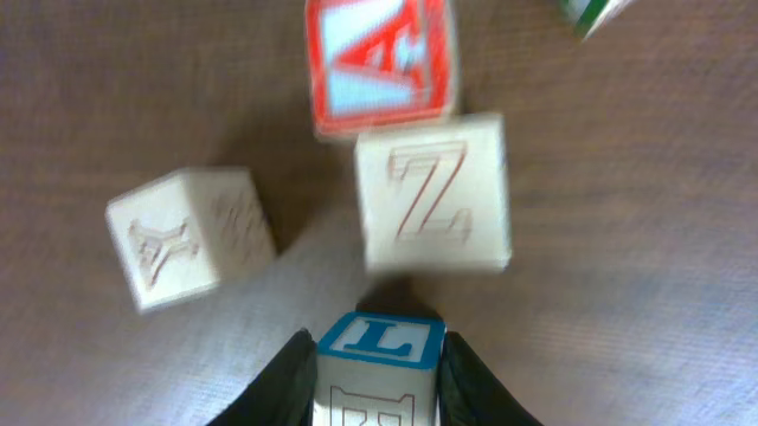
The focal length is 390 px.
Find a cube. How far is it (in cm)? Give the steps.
Position in the image: (191, 236)
Endpoints: (169, 175), (210, 289)
Size in the image = √((210 − 169)² + (289 − 175)²) = 121 px
Real size ≈ 3.1 cm
Depth = focal length × real size ÷ size in the image = 390 × 3.1 ÷ 121 = 10.0 cm
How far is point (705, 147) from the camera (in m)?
0.092
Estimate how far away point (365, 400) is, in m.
0.084
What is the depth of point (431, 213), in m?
0.080
